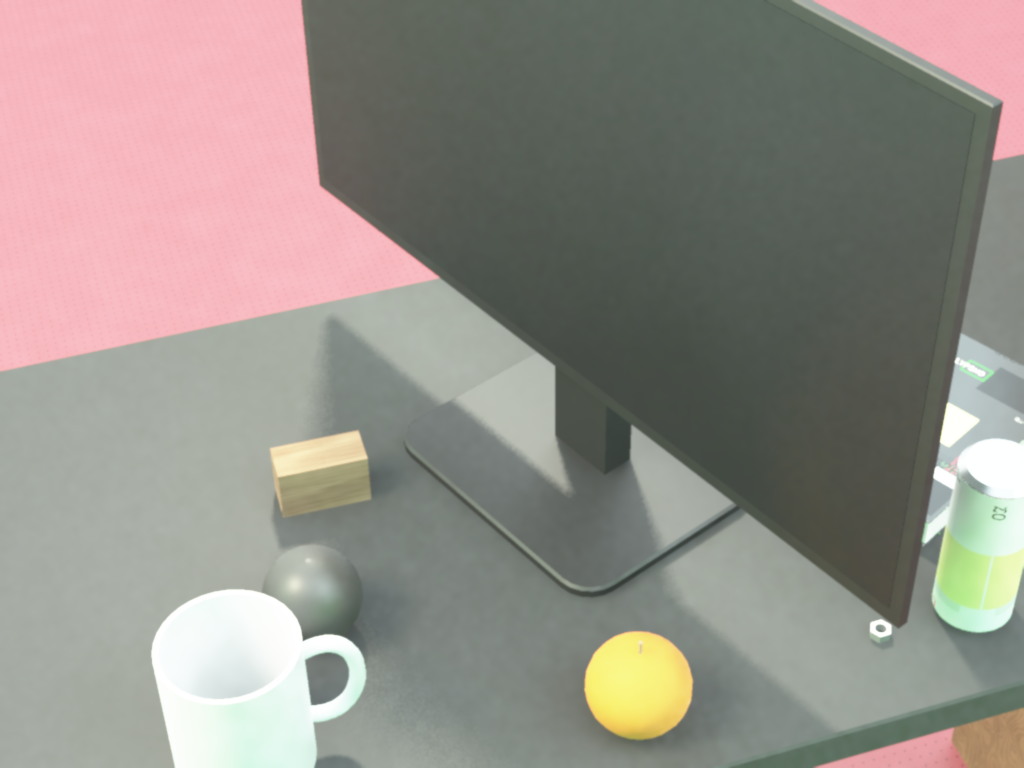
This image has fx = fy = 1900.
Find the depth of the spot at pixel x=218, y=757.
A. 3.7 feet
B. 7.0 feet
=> A
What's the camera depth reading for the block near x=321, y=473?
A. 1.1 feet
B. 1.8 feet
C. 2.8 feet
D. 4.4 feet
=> D
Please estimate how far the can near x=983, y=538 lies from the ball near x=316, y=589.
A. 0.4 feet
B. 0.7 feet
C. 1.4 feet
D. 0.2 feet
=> C
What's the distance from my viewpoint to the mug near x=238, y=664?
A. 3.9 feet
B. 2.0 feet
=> A
